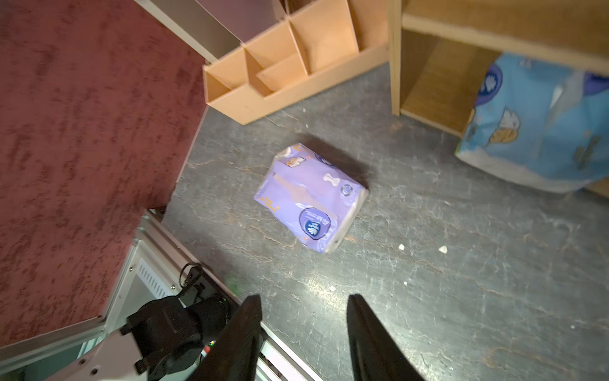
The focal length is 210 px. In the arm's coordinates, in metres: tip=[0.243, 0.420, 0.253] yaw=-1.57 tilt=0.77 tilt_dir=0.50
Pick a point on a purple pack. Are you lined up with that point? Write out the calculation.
Purple pack: at (307, 192)
Spot straight below the gripper: (371, 255)
Error right in the image: about -0.069 m
Error up in the image: about 0.079 m
Image right, in the arm's axes = (cos(yaw), sin(yaw)) = (cos(-1.57), sin(-1.57)) = (0.001, -1.000)
Image up, in the arm's axes = (-sin(yaw), cos(yaw)) = (1.000, 0.001)
Move = error right * image right + error up * image up = -0.069 * (0.001, -1.000) + 0.079 * (1.000, 0.001) = (0.079, 0.069) m
Goal = tip + move = (0.243, 0.420) + (0.079, 0.069) = (0.322, 0.489) m
Distance to move = sqrt(0.079^2 + 0.069^2) = 0.105 m
Lined up (within 0.02 m)? 0.105 >= 0.02, so no
